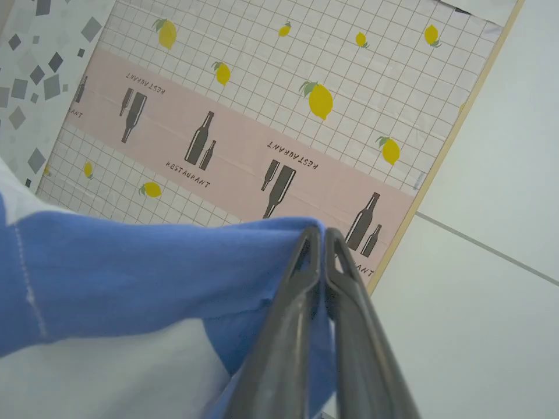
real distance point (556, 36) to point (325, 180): 899 mm
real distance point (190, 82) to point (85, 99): 432 mm
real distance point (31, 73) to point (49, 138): 285 mm
